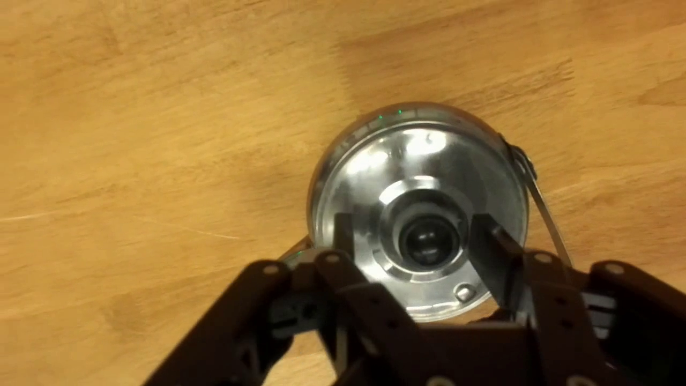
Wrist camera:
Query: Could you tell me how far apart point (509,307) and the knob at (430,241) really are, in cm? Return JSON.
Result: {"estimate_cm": 4.1}
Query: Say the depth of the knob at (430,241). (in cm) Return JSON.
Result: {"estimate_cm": 16.3}
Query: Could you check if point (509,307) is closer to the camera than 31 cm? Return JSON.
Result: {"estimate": true}
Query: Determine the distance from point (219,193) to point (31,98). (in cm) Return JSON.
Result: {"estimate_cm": 13.9}
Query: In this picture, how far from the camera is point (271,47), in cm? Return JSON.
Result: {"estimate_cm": 24.3}
